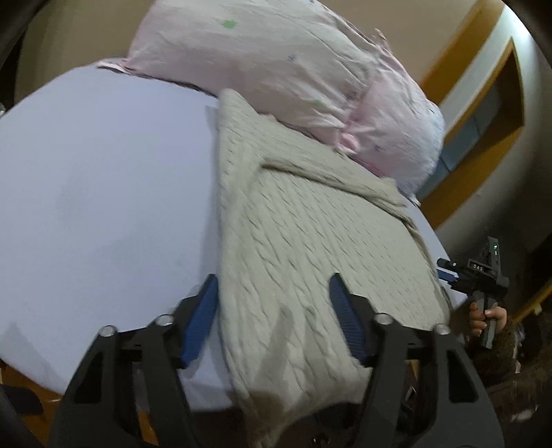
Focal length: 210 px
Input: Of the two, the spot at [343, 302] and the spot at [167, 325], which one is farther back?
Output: the spot at [343, 302]
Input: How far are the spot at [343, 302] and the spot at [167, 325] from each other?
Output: approximately 78 millimeters
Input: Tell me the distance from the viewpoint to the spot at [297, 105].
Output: approximately 379 millimeters
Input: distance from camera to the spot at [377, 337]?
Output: approximately 68 millimeters
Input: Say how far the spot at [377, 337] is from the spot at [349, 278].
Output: approximately 134 millimeters
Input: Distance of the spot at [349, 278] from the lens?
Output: approximately 197 millimeters
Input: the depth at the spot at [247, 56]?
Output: approximately 272 millimeters
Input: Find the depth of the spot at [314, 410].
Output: approximately 92 millimeters
